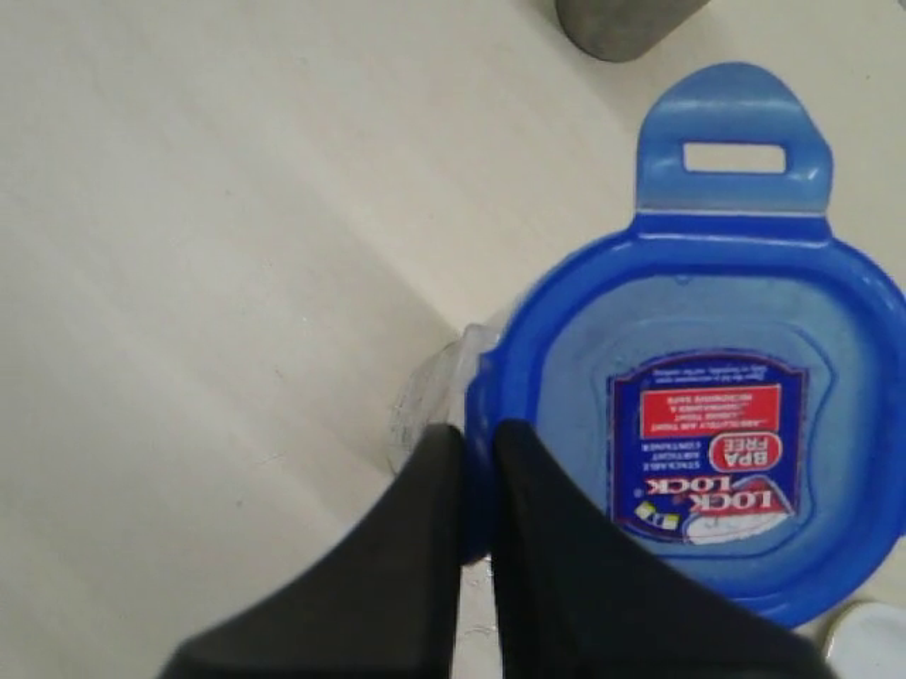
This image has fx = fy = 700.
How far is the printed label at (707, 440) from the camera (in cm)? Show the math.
Real size ≈ 3.4 cm
Opposite edges: (707, 354), (707, 542)
Size in the image = 542 - 354 = 188 px
Distance = focal length * real size / size in the image = 700 * 3.4 / 188 = 12.7 cm
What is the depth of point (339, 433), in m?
0.300
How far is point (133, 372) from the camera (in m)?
0.282
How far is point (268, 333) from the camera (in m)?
0.299
